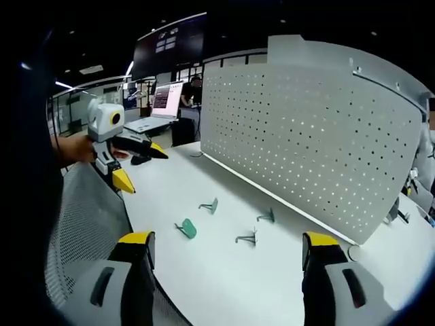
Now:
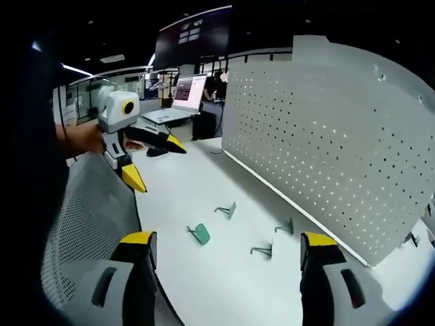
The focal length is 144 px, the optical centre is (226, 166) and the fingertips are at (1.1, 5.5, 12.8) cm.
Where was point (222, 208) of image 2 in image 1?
[205, 204]
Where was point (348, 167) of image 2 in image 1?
[327, 158]
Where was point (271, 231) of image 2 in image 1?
[253, 221]
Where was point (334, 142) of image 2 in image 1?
[312, 136]
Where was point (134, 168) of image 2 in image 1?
[123, 172]
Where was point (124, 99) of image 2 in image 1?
[112, 111]
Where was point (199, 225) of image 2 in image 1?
[185, 220]
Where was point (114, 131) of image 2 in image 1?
[103, 140]
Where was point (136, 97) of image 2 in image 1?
[122, 108]
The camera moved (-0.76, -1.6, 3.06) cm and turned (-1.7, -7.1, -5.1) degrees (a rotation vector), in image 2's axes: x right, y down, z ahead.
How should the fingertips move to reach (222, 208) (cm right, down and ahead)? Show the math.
In image 1: (205, 204)
Lens distortion: small
Corrected for the turn = (205, 204) rotated by (1.7, 7.1, 5.1) degrees = (220, 198)
Shift in y = 198 - 208 = -10 px
Pixels from centre = 198 - 166 = 32 px
Depth = (focal length * move down - pixels from centre * move ahead) / shift = (144 * (-1.6) - 32 * 3.06) / (-10) = (-230.4 - 97.92) / (-10) = -328.32 / (-10) = 32.8 cm
Right of the camera ~ -0.8 cm
Down from the camera ~ 9.7 cm
From the fingertips = (right, down, depth) - fingertips = (-0.8, 9.7, 32.8) - (1.1, 5.5, 12.8) = (-1.9, 4.2, 20.0) cm
Is that point where the fingertips would close? no
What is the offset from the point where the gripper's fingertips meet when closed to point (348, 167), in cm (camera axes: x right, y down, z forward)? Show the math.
In image 1: (327, 158)
Lens distortion: too large to triangulate
Estimated depth ~ 21.9 cm
Right of the camera ~ 25.3 cm
Down from the camera ~ 0.1 cm
From the fingertips = (right, down, depth) - fingertips = (25.3, 0.1, 21.9) - (1.1, 5.5, 12.8) = (24.2, -5.4, 9.1) cm
Is that point where the fingertips would close? no
